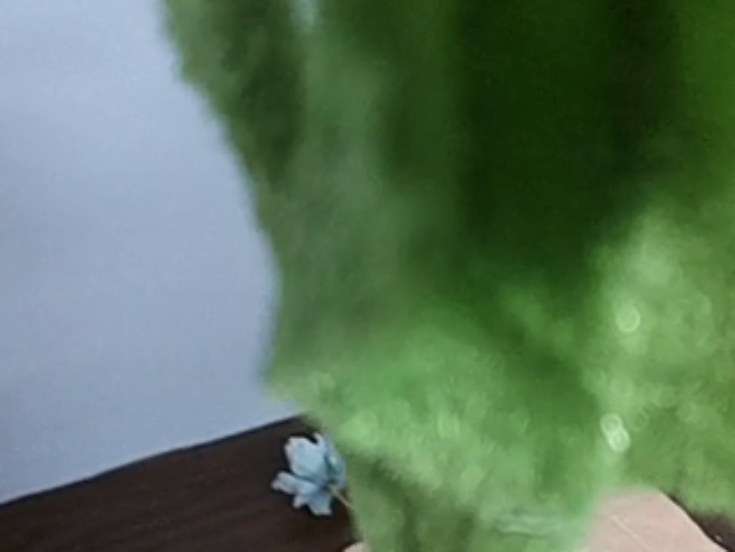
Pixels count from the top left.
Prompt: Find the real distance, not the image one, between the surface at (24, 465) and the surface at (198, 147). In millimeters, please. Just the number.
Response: 305

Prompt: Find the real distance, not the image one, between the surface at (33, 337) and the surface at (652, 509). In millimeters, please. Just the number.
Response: 527

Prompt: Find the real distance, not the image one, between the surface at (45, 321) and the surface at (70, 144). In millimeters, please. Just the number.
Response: 140

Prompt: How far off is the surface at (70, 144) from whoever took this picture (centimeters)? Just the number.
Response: 52.3

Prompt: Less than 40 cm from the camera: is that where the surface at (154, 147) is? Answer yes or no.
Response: no

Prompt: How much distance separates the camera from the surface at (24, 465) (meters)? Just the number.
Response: 0.607

